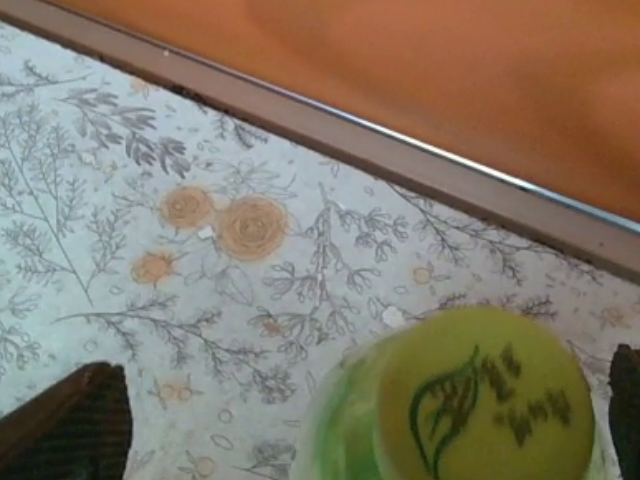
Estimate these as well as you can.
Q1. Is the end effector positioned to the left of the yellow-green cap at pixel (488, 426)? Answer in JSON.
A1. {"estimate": true}

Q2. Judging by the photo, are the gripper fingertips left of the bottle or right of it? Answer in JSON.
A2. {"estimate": "left"}

